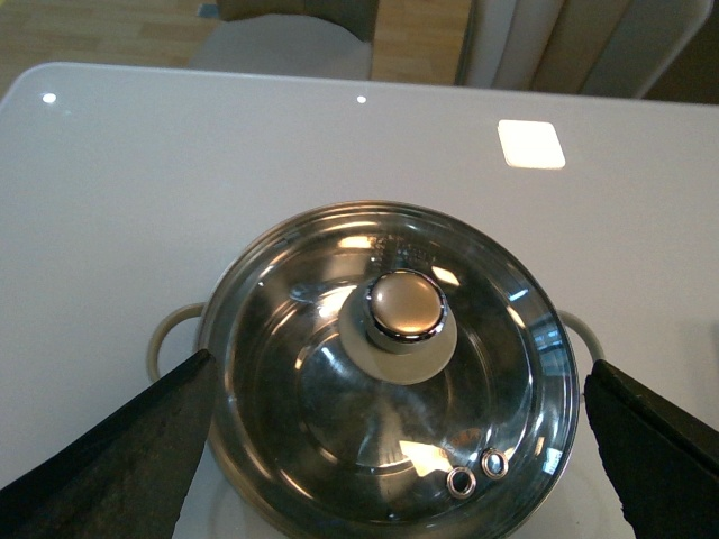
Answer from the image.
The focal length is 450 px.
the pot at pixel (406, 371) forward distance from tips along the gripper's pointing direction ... 0.11m
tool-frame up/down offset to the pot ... Down: 0.10m
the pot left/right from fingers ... Right: 0.02m
